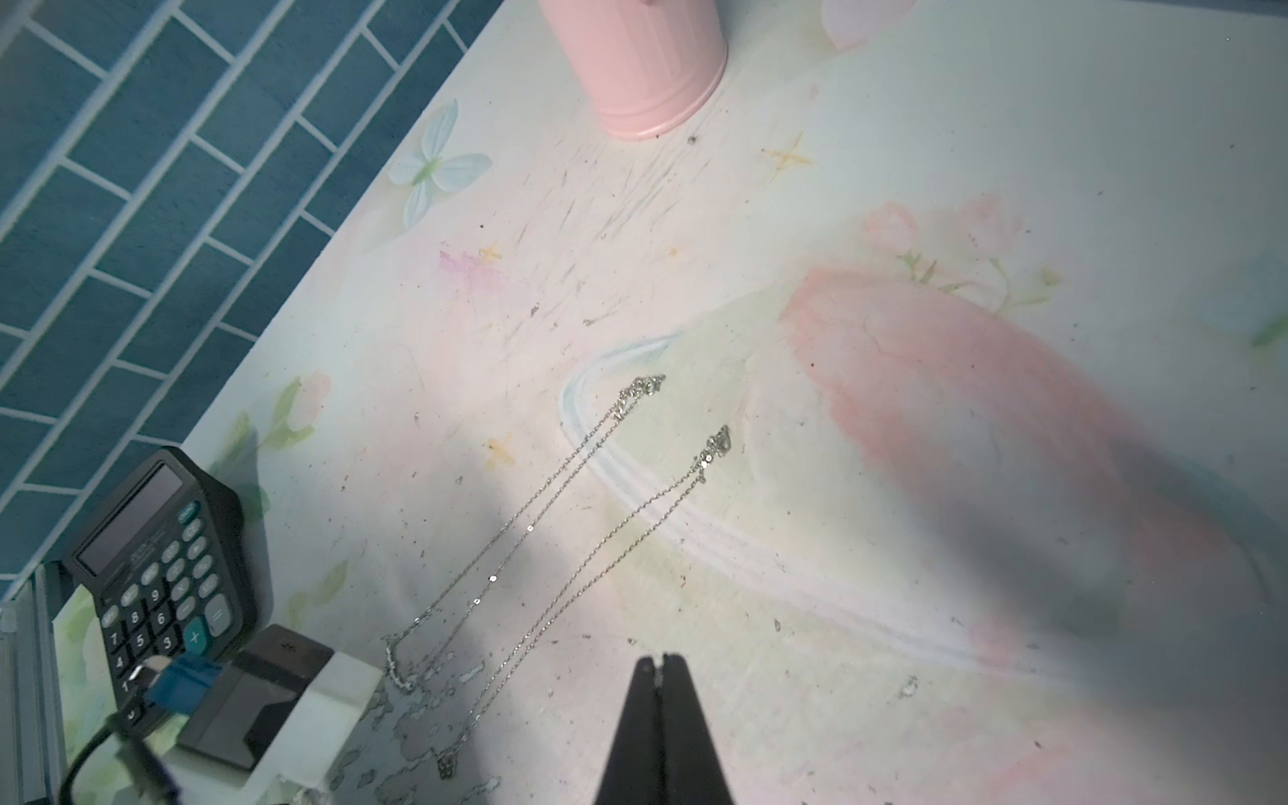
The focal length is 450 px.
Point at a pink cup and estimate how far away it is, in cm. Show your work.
Pixel: (646, 51)
Edges: (573, 69), (723, 69)
Apparent span = 723 − 573 = 150 px
Actual span ≈ 8.7 cm
Distance = focal length × actual span / apparent span = 450 × 8.7 / 150 = 26.1 cm
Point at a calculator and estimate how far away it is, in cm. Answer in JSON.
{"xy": [158, 565], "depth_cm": 30.5}
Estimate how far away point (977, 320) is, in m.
0.188
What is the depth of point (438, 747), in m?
0.221
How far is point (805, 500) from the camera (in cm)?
19.3
